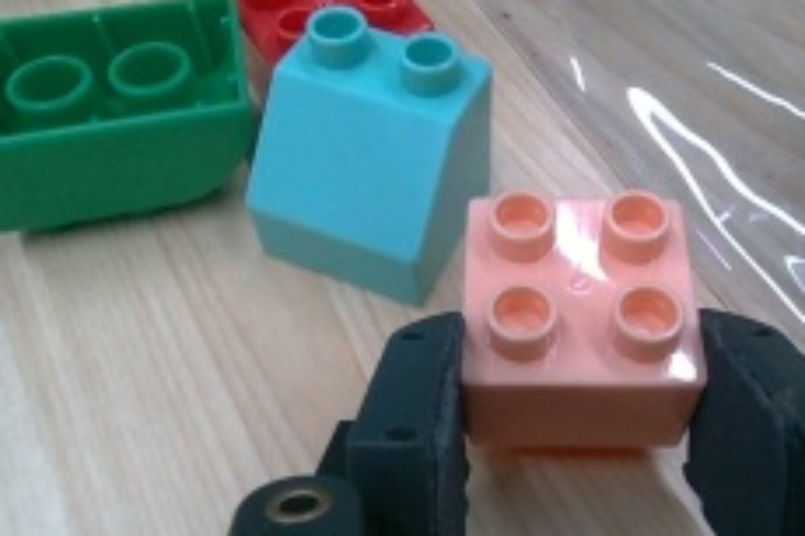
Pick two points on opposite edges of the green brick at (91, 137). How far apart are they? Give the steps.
Actual size ≈ 3.6 cm
Endpoints: (76, 12), (102, 217)
Apparent size = sqrt((102 - 76)^2 + (217 - 12)^2) = 207 px
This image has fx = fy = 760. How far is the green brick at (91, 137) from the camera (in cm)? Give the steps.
Depth = focal length * actual size / apparent size = 760 * 3.6 / 207 = 13.2 cm
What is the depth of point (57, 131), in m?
0.12
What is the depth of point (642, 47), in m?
0.17
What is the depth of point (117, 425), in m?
0.12
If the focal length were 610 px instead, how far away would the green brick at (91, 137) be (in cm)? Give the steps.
Depth = focal length * actual size / apparent size = 610 * 3.6 / 207 = 10.6 cm
